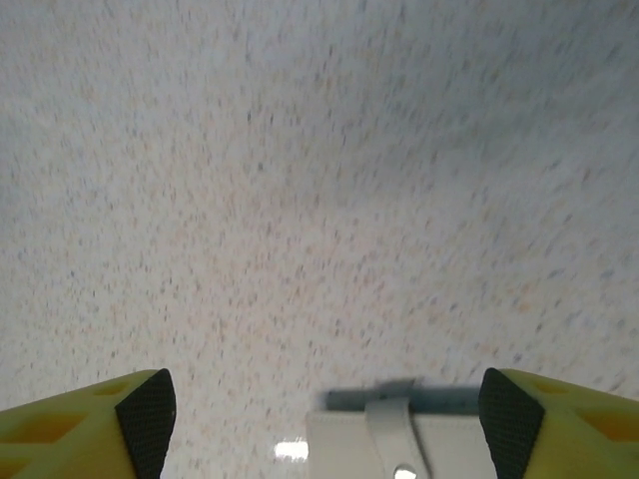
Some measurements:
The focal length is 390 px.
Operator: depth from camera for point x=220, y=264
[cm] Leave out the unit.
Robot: 24.4
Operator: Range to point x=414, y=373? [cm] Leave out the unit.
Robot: 19.3
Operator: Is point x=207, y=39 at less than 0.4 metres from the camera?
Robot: yes
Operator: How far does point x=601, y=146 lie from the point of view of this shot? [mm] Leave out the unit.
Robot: 161
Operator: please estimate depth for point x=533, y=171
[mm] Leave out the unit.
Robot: 171
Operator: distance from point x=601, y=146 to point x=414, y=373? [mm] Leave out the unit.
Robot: 130
